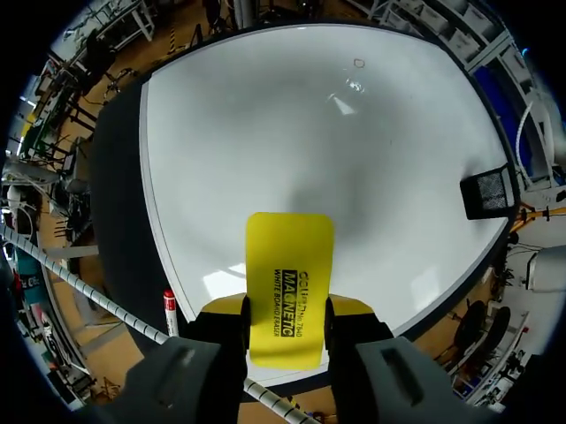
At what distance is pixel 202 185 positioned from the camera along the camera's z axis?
8.07 inches

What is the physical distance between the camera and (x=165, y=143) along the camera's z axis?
20.7 cm

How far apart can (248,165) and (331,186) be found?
99 millimetres

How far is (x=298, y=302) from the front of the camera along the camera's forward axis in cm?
9.4

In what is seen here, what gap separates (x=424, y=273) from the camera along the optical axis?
0.208m

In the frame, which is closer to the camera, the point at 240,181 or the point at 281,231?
the point at 281,231

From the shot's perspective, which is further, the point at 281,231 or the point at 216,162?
the point at 216,162

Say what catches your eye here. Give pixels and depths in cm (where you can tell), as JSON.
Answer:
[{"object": "holder", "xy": [489, 190]}, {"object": "eraser", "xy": [288, 256], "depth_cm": 9.5}]

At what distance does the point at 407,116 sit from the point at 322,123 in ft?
0.501

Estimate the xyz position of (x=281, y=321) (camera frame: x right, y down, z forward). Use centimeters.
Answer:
(-0.3, 5.9, 9.3)

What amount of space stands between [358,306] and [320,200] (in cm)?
14.0

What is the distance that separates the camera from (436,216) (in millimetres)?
213

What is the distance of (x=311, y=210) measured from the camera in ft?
0.681

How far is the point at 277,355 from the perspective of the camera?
91 millimetres

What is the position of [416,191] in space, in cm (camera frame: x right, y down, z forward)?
(18.1, -3.5, 21.4)

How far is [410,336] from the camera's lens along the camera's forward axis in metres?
0.203

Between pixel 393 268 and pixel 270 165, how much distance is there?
0.203 metres

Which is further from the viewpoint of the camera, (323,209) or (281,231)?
(323,209)
